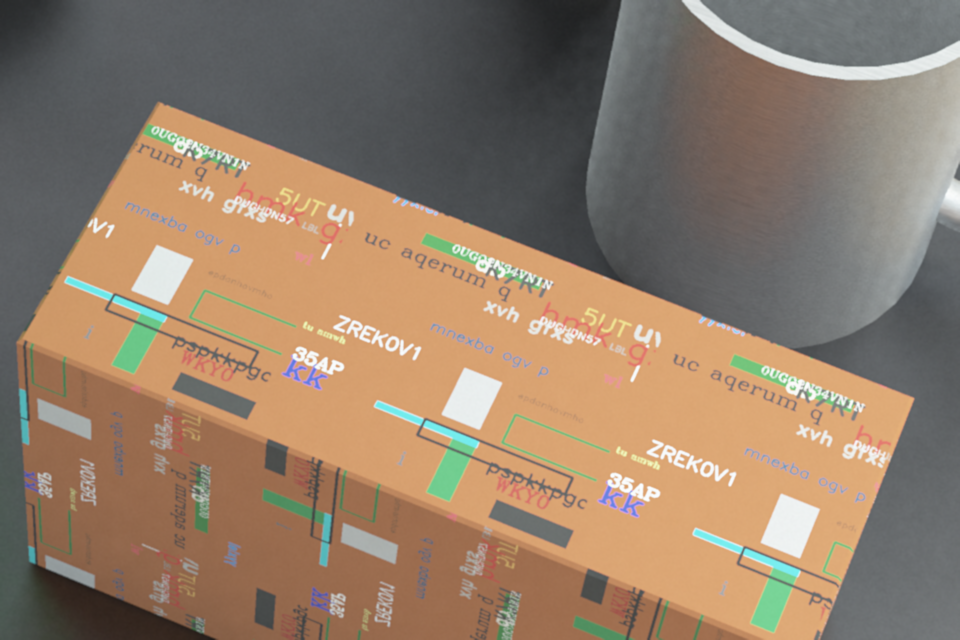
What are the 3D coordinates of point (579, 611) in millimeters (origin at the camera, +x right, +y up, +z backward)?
(18, -54, -603)

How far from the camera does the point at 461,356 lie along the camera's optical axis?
61.2cm

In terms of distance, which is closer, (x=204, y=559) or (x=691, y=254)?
(x=204, y=559)

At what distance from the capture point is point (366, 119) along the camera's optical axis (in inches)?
29.40

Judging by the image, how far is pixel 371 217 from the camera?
0.627 m

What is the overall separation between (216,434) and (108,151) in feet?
0.488

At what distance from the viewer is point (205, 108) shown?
74.4 centimetres

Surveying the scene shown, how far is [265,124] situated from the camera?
0.743 metres

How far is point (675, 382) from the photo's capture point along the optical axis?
24.13 inches

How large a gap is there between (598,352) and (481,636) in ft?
0.195

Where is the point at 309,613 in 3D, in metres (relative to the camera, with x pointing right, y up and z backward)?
(-0.034, -0.058, -0.647)

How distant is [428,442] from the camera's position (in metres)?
0.601

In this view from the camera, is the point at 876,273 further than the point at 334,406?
Yes

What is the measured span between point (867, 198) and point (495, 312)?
100mm

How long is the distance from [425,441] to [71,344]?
2.67 inches

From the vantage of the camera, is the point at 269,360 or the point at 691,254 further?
the point at 691,254

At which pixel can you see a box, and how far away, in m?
(416,424), 0.603 m

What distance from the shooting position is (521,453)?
602 millimetres
